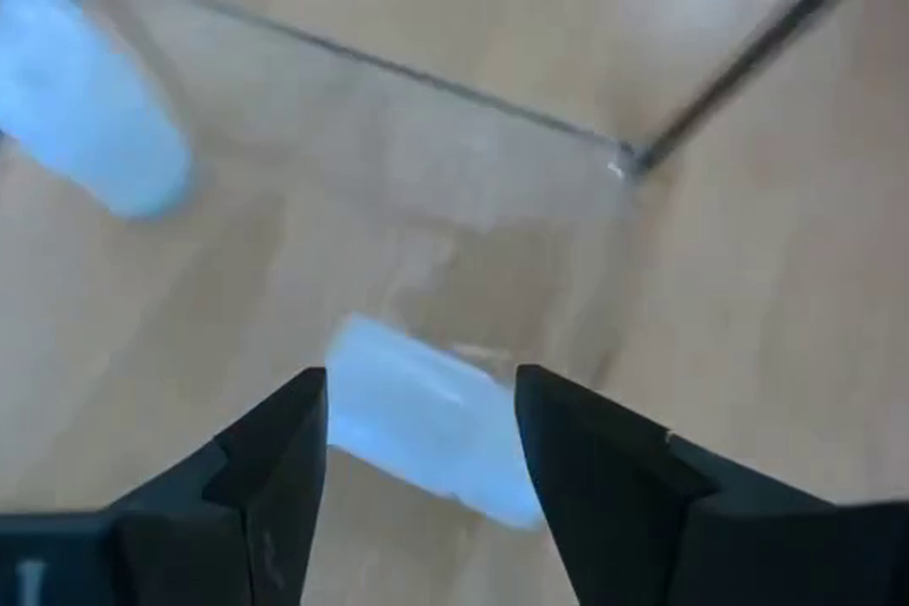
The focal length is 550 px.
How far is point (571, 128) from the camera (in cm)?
21.6
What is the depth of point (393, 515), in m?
0.153
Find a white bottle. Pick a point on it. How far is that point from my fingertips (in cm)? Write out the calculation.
Where the fingertips would meet: pixel (429, 396), depth: about 10.9 cm
White bottle: pixel (32, 68), depth: about 11.5 cm
Forward = object depth - fingertip depth = 11.5 - 10.9 = 0.6 cm
Right of the fingertips: about -8.4 cm
Down from the fingertips: about -6.9 cm
Distance = sqrt(forward^2 + right^2 + down^2) = sqrt(0.6^2 + (-8.4)^2 + (-6.9)^2) = 10.9 cm
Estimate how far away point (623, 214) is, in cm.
21.4
